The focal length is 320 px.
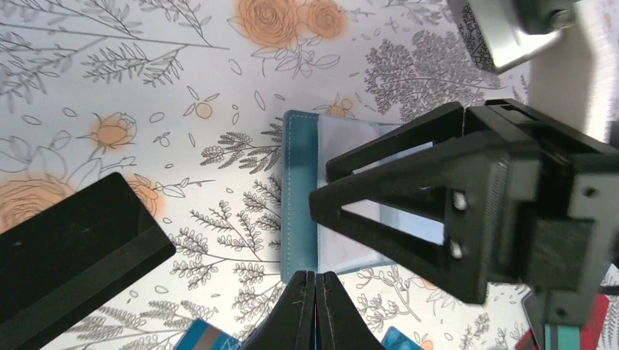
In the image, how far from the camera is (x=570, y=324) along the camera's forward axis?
0.352 feet

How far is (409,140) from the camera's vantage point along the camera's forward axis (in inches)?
6.48

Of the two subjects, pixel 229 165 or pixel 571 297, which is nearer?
pixel 571 297

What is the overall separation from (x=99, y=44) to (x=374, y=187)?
15.9 cm

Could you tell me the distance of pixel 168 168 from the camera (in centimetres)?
17.4

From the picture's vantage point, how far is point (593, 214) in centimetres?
9.1

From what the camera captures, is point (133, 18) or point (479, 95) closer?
point (133, 18)

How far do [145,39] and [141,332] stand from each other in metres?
0.16

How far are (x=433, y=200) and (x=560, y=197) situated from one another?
0.08 m

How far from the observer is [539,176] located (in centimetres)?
10.1

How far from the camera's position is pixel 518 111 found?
0.14m

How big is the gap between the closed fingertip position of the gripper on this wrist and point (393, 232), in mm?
58

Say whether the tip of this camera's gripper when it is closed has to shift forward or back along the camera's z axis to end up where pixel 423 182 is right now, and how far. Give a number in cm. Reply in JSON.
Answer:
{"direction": "forward", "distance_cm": 2.2}

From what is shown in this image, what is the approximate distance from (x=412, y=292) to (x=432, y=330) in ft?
0.12

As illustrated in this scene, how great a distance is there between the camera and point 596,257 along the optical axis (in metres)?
0.10

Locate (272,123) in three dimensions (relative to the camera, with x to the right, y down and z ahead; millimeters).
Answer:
(-24, -32, 201)

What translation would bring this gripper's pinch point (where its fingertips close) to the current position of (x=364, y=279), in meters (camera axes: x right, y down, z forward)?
(0.036, 0.040, 0.127)

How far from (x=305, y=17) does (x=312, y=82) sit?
0.05 metres

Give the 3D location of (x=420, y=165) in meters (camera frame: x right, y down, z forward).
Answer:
(0.040, -0.003, 0.116)

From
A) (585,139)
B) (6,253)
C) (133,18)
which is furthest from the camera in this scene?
(133,18)

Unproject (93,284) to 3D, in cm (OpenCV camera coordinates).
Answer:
(-10.9, 5.5, 15.6)

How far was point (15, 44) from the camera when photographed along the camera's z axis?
150mm

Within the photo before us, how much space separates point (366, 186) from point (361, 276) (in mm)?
113

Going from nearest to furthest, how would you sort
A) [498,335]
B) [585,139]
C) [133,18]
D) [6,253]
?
[585,139]
[6,253]
[133,18]
[498,335]

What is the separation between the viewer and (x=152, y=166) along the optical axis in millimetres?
171

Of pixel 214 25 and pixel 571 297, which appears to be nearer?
pixel 571 297

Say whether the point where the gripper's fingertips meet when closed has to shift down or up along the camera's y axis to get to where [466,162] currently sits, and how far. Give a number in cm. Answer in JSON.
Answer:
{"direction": "up", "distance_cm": 3.8}
